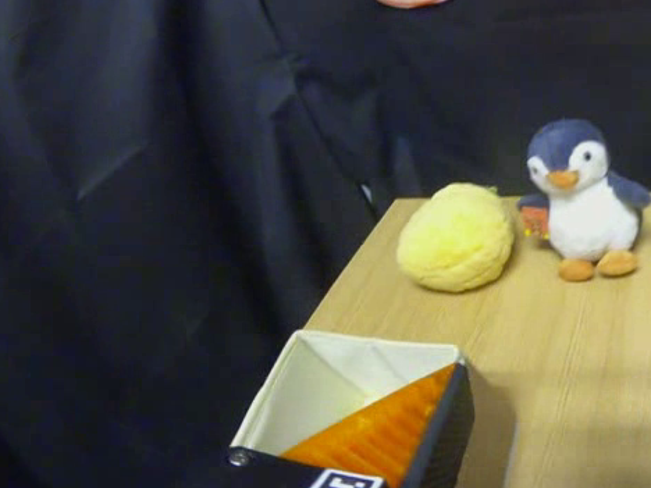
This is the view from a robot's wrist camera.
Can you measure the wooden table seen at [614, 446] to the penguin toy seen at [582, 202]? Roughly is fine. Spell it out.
thirteen inches
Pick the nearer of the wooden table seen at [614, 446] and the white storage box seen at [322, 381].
the wooden table
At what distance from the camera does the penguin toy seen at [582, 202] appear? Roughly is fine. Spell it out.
nineteen inches
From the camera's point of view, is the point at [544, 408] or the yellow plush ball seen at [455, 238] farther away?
the yellow plush ball seen at [455, 238]
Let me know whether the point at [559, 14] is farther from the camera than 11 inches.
yes
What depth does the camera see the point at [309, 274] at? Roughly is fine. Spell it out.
forty-eight inches
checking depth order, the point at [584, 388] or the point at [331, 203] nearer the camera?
the point at [584, 388]
